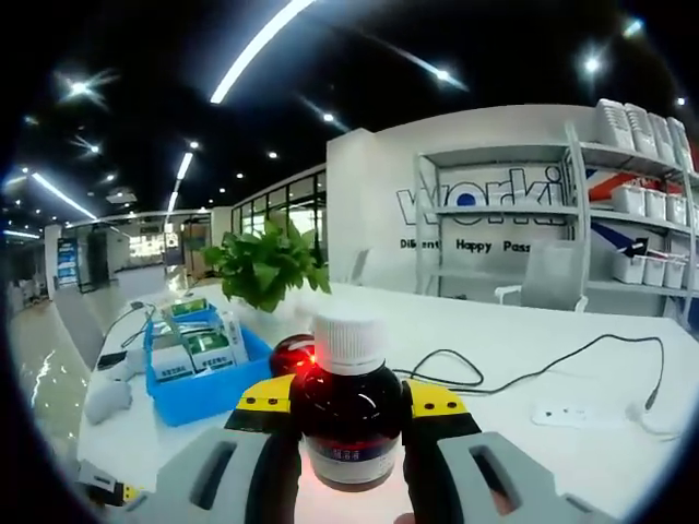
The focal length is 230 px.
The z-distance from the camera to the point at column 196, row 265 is 16 ft.
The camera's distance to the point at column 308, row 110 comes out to 8 ft.
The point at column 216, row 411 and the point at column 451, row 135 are 10 ft apart.
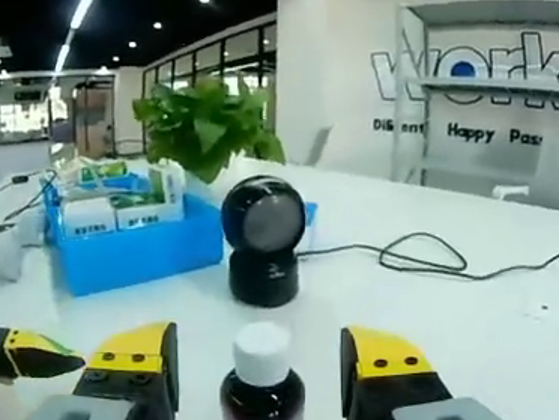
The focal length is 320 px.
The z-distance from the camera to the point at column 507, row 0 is 4 ft.
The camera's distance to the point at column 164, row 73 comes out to 19 ft.
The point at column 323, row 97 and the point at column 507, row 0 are 6 ft apart.
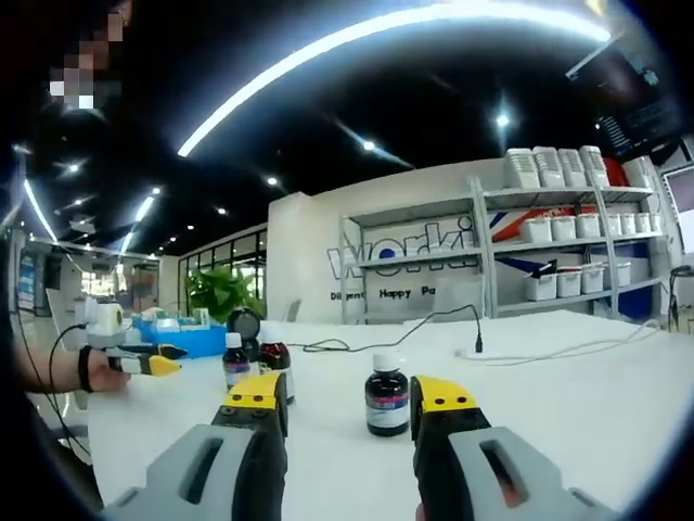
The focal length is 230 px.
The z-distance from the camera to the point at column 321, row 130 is 8 ft.
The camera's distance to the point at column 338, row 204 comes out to 11 ft.
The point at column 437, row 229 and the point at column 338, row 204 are 5 ft apart.
